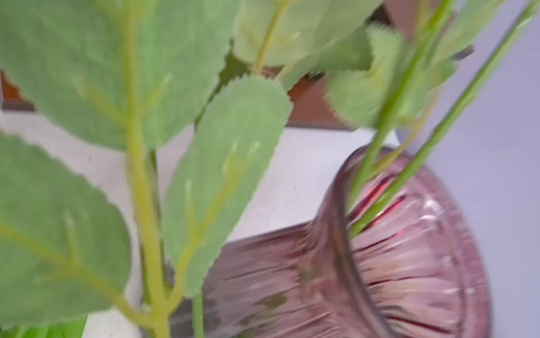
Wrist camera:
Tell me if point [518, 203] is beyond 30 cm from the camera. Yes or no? Yes.
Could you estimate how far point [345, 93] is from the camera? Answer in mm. 163 mm.
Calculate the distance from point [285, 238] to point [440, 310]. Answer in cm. 7.8 cm.
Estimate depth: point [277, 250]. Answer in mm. 218 mm.
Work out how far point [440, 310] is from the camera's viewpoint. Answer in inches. 8.2 in.
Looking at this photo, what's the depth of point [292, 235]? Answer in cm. 21.8 cm.
